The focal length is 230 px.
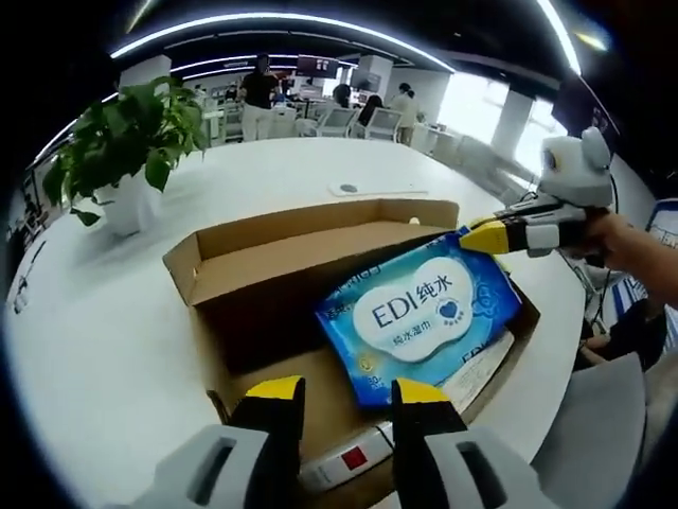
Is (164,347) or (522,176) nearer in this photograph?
(164,347)

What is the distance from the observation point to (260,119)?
1.919m

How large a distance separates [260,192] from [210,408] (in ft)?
1.335

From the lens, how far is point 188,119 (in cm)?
23.3

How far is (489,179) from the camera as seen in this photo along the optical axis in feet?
7.998

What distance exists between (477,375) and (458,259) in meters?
0.105

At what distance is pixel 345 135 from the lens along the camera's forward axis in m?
2.302

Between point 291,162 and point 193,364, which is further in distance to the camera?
point 291,162

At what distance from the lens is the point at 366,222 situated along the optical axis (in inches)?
14.31

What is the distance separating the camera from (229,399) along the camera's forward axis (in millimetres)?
114

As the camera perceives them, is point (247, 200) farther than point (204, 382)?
Yes

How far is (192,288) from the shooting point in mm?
146

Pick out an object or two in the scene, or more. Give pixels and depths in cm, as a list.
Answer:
- open box [265,265]: 18.2 cm
- white tube [339,462]: 11.7 cm

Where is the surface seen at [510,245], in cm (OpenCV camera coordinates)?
(14.1, -2.6, 15.8)

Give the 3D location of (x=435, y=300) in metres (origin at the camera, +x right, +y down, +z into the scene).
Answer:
(0.073, 0.021, 0.177)

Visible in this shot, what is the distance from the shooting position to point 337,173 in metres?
0.549

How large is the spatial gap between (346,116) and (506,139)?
3.260 meters

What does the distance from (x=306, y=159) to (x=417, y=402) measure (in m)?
0.681
